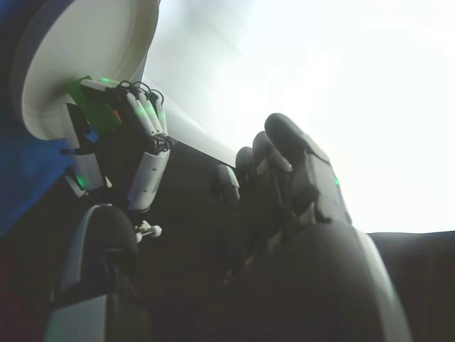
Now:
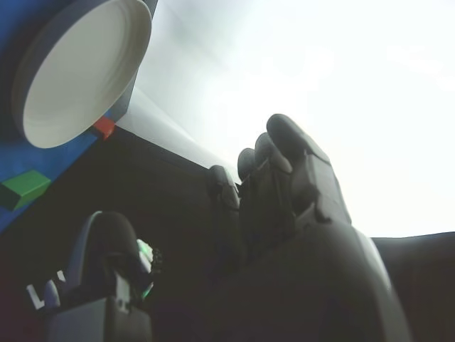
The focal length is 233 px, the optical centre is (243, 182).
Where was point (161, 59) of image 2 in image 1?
[171, 47]
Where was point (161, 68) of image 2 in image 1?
[171, 56]
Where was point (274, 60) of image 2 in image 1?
[289, 49]
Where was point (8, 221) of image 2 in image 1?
[14, 211]
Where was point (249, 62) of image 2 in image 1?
[263, 50]
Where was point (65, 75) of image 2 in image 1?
[67, 63]
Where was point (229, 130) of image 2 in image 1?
[240, 123]
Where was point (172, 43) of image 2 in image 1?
[182, 29]
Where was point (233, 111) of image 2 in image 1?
[244, 103]
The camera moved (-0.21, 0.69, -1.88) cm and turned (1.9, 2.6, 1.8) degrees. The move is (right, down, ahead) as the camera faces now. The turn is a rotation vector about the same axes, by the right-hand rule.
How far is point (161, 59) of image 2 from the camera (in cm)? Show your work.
Match in image 1: (171, 47)
Lens distortion: small
With the camera's turn undone = (171, 47) rotated by (-1.9, -2.6, -1.8) degrees = (157, 58)
Shift in x = 157 − 161 = -4 px, too small to triangulate
Depth by eye ≈ 44.0 cm
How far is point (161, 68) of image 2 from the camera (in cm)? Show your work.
Match in image 1: (171, 56)
Lens distortion: small
With the camera's turn undone = (171, 56) rotated by (-1.9, -2.6, -1.8) degrees = (157, 66)
Shift in x = 157 − 161 = -4 px, too small to triangulate
Depth by eye ≈ 45.4 cm
